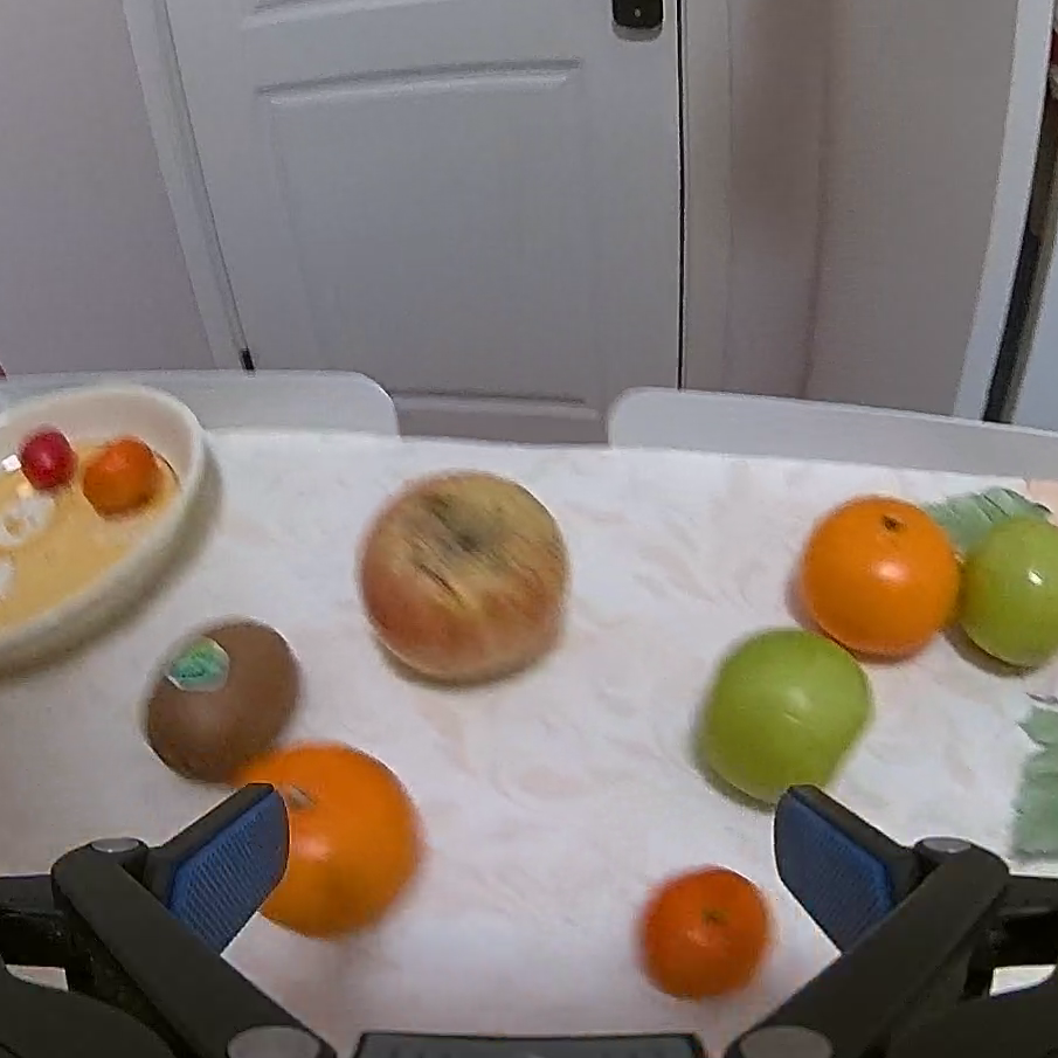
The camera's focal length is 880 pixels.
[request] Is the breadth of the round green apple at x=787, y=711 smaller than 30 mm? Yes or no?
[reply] no
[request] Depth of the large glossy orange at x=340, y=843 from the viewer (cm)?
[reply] 22.6 cm
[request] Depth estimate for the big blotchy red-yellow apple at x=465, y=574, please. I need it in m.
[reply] 0.275 m
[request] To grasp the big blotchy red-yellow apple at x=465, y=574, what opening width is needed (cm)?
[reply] 6.9 cm
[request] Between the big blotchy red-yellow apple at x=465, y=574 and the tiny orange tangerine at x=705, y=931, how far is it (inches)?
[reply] 5.2 in
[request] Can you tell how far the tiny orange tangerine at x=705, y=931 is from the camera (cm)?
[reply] 21.0 cm
